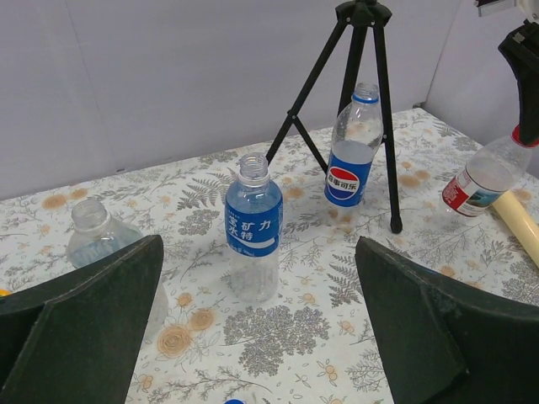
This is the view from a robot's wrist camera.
[request] In normalised coordinates running from -1 at the right edge to +1 at the left edge, is the smaller bottle at (498, 164)'s horizontal coordinate positive or negative?
[reply] negative
[request] With sorted(objs, key=lambda o: -o.x), would the red cap at (515, 135) appear before or after a detection at the image's centre column?
[reply] before
[request] From the camera's view, which side of the gripper is the red cap at (515, 135) not on, left or right?
[reply] left
[request] Of the smaller bottle at (498, 164) or the big bottle at (356, 139), which would a left-moving sweep hit last?
[reply] the big bottle
[request] Sideways bump of the big bottle at (356, 139) with the gripper: leading edge is right or left, camera view?
[reply] right
